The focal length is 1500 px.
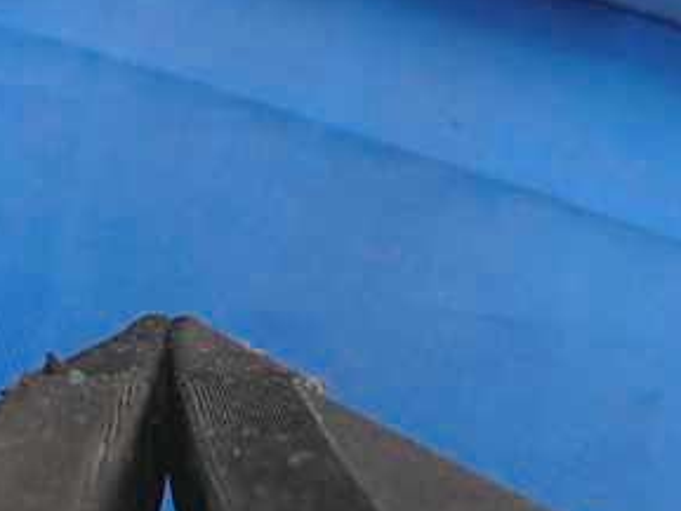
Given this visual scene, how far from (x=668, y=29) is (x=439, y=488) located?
0.803ft

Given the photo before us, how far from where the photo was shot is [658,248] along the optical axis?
281 mm

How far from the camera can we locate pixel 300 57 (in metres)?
0.30

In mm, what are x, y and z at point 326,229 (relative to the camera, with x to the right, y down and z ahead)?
(-3, -5, 272)

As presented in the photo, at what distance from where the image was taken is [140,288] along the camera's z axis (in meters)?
0.26

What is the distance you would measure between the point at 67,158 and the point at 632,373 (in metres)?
0.11

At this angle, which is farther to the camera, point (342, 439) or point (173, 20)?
point (173, 20)

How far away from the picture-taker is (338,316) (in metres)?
0.26

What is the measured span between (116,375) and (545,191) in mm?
170

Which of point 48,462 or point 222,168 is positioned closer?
point 48,462

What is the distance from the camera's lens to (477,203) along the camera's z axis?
0.923ft

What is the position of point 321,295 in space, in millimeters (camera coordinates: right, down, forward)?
(-3, 7, 263)

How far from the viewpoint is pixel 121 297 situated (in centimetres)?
25.4

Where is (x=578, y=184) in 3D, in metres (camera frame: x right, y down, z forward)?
(0.044, -0.013, 0.288)

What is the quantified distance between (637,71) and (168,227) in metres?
0.10

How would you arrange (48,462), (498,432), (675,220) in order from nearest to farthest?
(48,462) → (498,432) → (675,220)

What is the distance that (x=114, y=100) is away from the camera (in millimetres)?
282

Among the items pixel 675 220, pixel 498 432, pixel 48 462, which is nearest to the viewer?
pixel 48 462

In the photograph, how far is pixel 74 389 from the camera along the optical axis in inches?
4.69

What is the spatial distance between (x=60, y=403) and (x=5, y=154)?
0.16 meters

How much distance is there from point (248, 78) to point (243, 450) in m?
0.20

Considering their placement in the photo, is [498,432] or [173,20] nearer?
[498,432]

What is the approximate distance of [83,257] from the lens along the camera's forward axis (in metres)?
0.26
